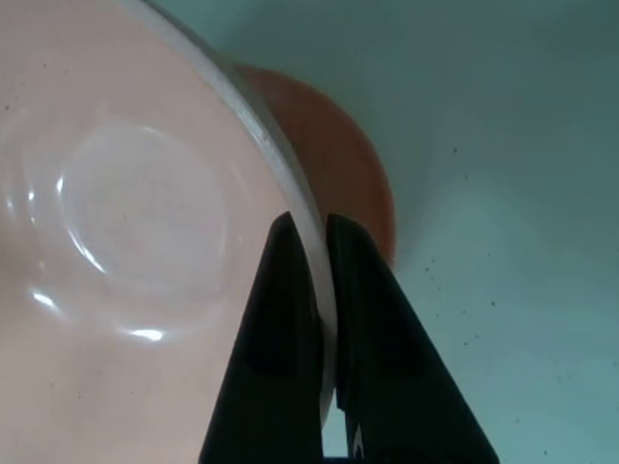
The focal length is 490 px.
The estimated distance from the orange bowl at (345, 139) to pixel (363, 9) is 7.7 cm.
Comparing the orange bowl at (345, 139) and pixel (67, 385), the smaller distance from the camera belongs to pixel (67, 385).
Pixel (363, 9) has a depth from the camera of 25.0 cm.
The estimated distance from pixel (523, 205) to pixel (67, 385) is 18.9 cm.
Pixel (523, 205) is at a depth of 20.7 cm.
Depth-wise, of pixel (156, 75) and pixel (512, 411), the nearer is pixel (156, 75).
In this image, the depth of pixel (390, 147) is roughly 22.8 cm.
